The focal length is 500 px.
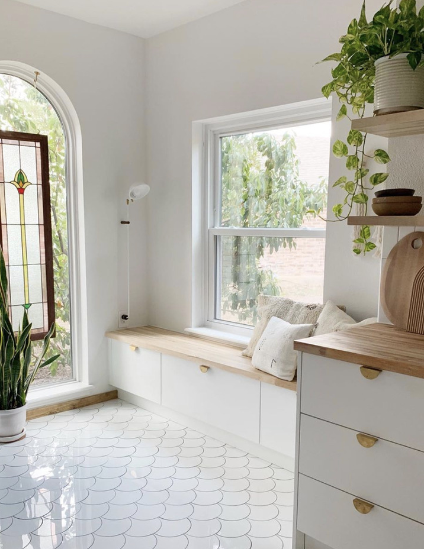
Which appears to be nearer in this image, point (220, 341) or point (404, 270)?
point (404, 270)

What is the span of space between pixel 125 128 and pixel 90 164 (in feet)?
1.34

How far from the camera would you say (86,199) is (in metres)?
3.40

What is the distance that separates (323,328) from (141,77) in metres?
2.31

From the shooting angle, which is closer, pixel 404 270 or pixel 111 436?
pixel 404 270

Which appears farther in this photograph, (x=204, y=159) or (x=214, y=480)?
(x=204, y=159)

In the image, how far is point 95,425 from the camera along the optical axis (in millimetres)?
3194

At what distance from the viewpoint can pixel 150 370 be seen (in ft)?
10.8

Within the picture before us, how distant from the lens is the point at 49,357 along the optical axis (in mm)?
3501

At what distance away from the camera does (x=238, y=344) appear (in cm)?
318

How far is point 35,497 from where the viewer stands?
2352mm

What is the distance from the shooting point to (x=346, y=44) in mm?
1930

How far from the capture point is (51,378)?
139 inches

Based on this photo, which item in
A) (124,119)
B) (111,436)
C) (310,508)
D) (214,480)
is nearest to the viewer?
(310,508)

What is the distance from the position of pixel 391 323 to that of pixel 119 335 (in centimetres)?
198

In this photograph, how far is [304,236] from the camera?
2958 millimetres

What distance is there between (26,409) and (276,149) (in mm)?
2253

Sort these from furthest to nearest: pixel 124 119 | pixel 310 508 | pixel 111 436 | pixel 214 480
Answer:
1. pixel 124 119
2. pixel 111 436
3. pixel 214 480
4. pixel 310 508

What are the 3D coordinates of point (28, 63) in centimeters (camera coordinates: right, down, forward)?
(-113, -130, 307)

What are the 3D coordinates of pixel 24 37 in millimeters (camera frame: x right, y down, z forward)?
(-1145, -1448, 3044)

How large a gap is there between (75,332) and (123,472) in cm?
127

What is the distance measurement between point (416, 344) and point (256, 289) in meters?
1.56

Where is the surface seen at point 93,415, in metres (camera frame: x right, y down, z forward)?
(-0.80, 0.95, 3.36)
